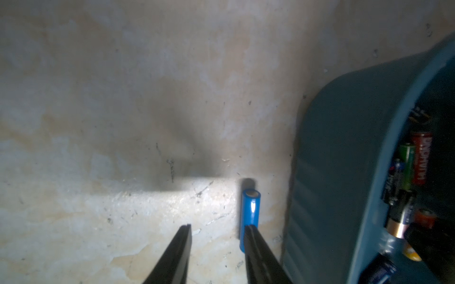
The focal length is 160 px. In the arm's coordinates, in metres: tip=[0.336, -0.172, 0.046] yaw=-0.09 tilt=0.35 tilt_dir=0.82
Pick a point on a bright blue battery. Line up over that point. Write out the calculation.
Bright blue battery: pixel (250, 194)
Spot straight below the gripper: (214, 202)
Gap right in the image ≈ 0.026 m
Gap up in the image ≈ 0.007 m
Image right, in the arm's axes = (cos(yaw), sin(yaw)) = (cos(-0.09), sin(-0.09)) = (0.996, -0.090)
Image up, in the arm's axes = (-sin(yaw), cos(yaw)) = (0.090, 0.996)
Move = gap right × image right + gap up × image up = 0.026 × (0.996, -0.090) + 0.007 × (0.090, 0.996) = (0.027, 0.005) m
Goal = tip + move = (0.336, -0.172) + (0.027, 0.005) = (0.363, -0.167) m
Length of the move = √(0.027² + 0.005²) = 0.027 m
Lined up before the move (within 0.02 m)? 0.027 ≥ 0.02, so no
